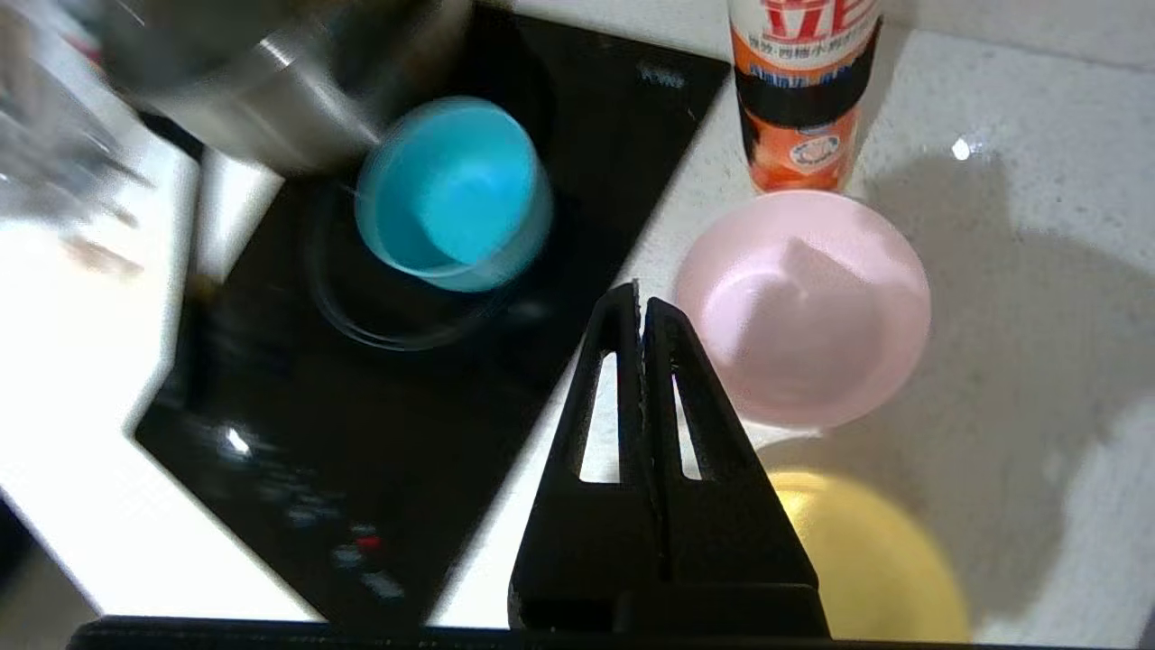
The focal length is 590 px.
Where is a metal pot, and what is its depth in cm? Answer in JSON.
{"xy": [286, 78], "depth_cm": 33.2}
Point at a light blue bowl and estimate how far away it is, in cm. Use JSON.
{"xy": [455, 199], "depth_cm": 39.8}
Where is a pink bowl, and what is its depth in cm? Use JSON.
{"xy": [804, 290], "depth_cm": 32.5}
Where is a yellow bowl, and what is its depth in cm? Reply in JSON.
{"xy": [888, 588], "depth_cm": 27.0}
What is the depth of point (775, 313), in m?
0.326
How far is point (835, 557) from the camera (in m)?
0.288
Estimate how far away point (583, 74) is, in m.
0.405
